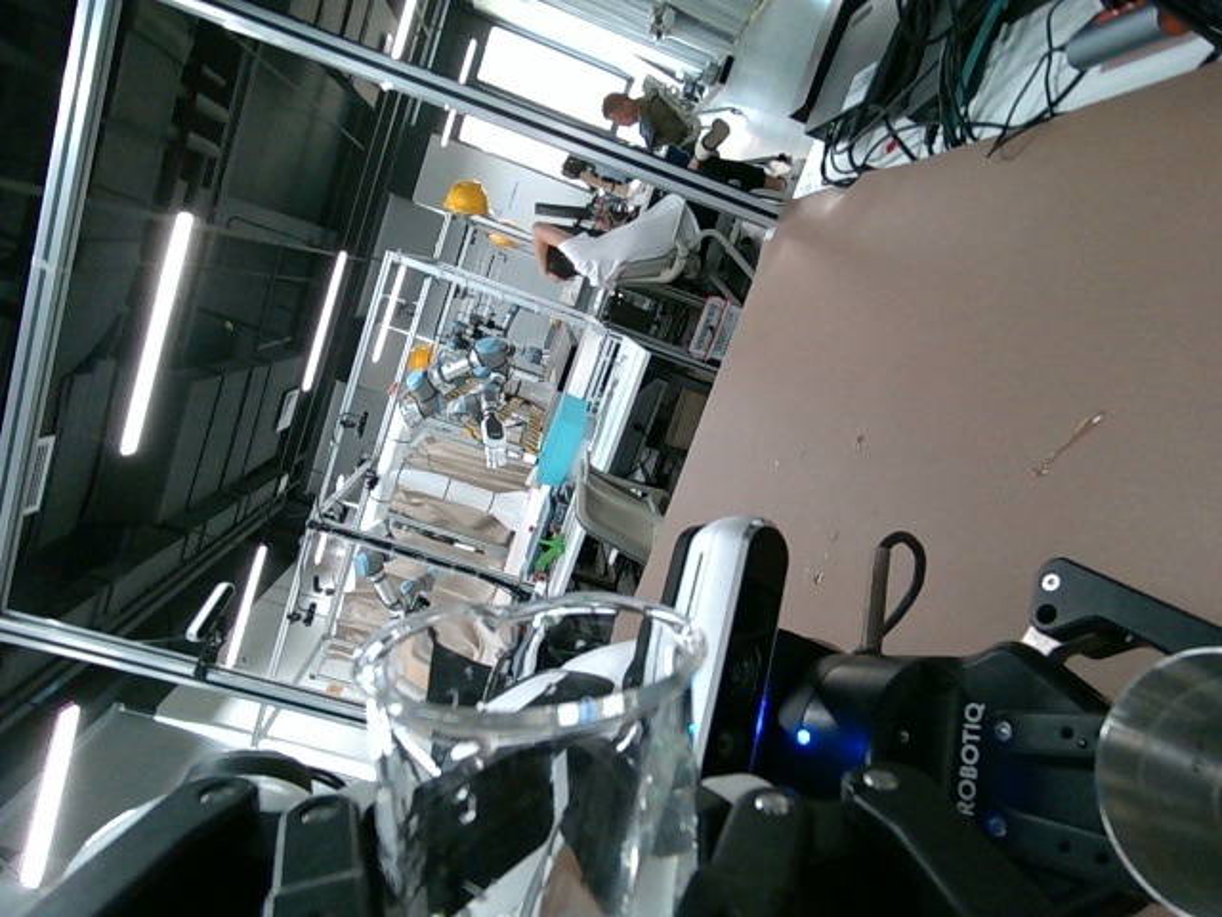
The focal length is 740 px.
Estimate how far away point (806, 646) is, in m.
0.293
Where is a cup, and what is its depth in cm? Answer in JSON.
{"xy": [537, 778], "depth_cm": 9.1}
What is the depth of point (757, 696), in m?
0.255
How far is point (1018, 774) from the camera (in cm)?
22.9
